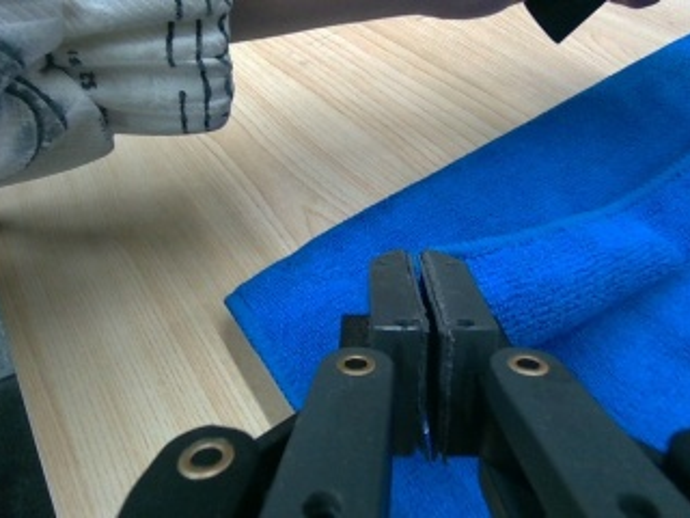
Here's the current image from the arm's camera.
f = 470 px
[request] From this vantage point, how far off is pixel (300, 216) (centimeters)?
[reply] 21.8 cm.
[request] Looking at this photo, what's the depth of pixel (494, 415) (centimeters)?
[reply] 6.9 cm.
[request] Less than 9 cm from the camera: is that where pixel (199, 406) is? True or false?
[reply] False.
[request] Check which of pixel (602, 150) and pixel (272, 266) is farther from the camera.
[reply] Pixel (602, 150).
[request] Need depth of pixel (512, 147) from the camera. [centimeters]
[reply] 23.0 cm.
